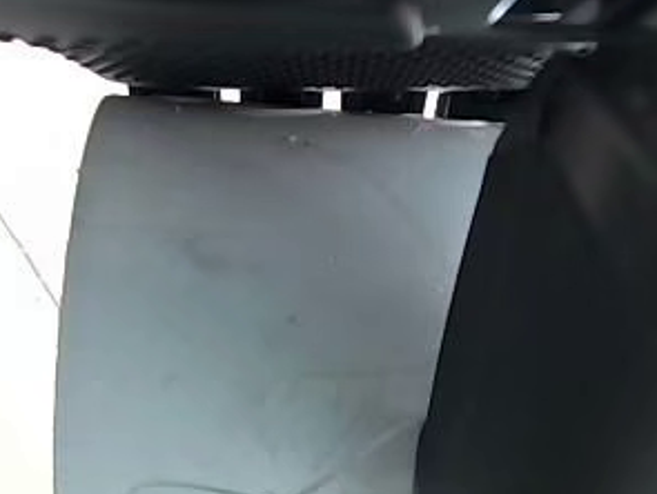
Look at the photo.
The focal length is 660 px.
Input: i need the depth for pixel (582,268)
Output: 4.7 cm
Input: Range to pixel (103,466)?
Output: 7.2 cm
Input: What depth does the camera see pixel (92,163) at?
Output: 7.3 cm
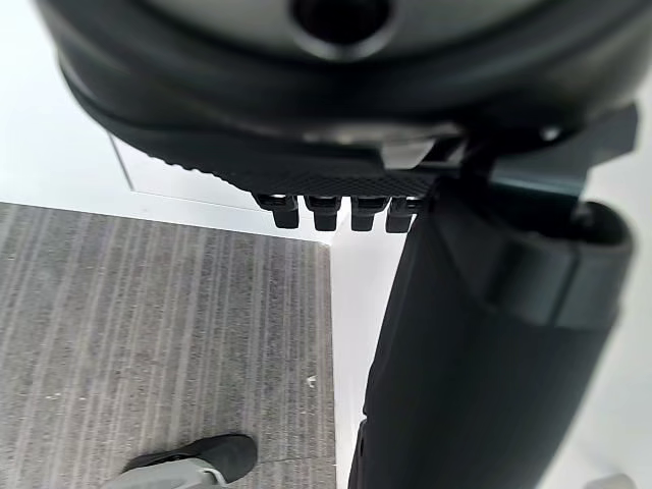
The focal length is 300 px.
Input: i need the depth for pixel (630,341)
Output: 16.2 cm
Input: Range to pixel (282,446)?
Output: 55.1 cm
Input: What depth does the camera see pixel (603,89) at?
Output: 4.5 cm
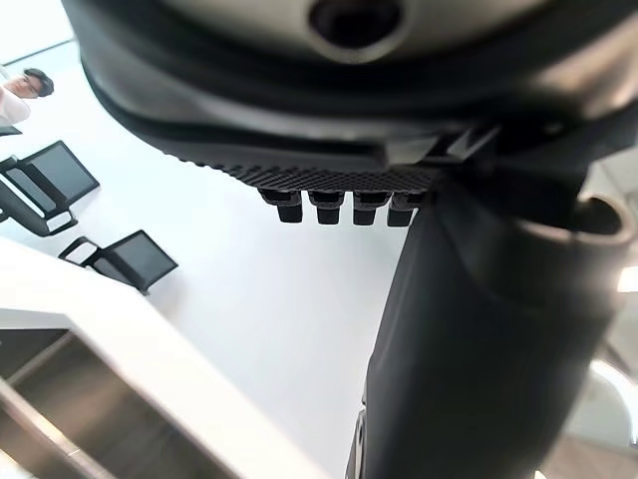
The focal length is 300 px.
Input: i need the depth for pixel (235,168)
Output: 6.4 cm
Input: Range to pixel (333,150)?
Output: 5.2 cm
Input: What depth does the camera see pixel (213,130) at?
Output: 5.0 cm
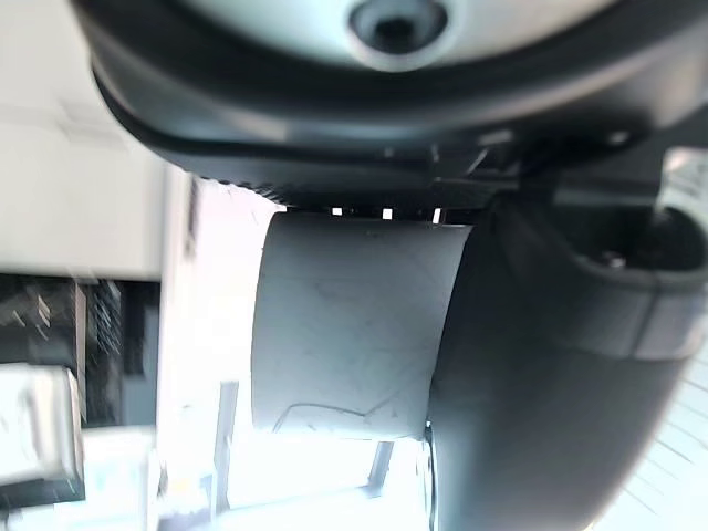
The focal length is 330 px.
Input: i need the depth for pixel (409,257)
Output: 7.8 cm
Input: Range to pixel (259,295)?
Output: 7.6 cm
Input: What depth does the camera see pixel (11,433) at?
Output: 75.7 cm
